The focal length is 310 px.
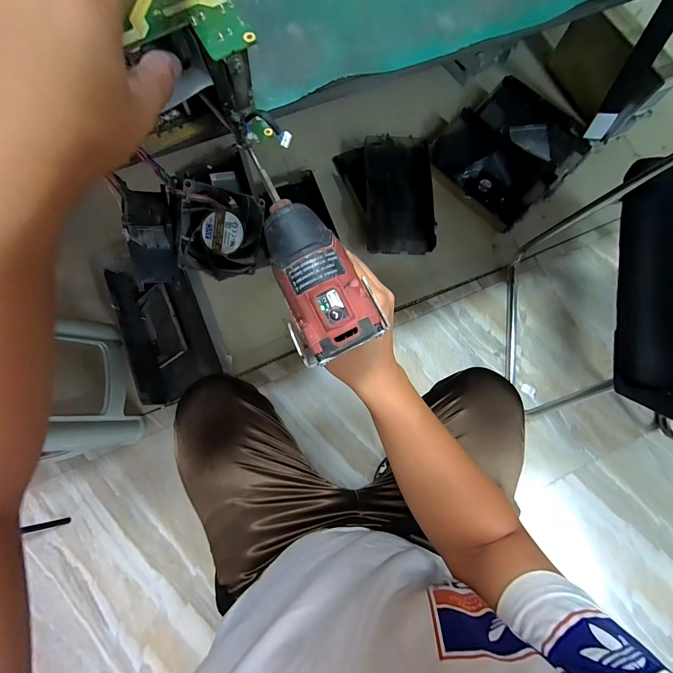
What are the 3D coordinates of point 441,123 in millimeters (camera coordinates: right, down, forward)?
(366, -739, 1071)

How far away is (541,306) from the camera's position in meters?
0.996

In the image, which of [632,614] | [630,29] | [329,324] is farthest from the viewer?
[630,29]

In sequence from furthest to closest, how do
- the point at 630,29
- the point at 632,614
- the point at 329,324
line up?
the point at 630,29
the point at 632,614
the point at 329,324

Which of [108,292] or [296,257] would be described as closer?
[296,257]

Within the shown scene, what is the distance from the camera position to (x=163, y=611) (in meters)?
0.811

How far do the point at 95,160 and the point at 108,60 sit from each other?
0.144ft

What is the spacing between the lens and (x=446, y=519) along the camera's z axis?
1.006 feet

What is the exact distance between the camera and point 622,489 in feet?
2.951

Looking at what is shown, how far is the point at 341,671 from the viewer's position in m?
0.213

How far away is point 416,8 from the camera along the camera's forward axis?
0.941 feet

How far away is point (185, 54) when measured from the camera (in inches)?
8.29

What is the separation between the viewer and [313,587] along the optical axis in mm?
296

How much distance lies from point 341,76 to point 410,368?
81.0 cm

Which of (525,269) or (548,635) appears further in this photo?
(525,269)

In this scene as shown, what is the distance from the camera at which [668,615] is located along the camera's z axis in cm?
83.5

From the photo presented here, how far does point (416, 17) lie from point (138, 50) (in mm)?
250

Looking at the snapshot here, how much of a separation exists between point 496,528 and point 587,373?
90.9 centimetres

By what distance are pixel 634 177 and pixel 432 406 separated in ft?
1.990

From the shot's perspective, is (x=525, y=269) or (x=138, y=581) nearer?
(x=138, y=581)

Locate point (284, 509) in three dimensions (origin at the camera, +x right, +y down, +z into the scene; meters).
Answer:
(-0.083, 0.274, 0.490)

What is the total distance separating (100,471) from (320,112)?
131.7cm

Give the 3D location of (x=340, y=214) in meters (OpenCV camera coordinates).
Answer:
(0.014, -0.422, 1.070)
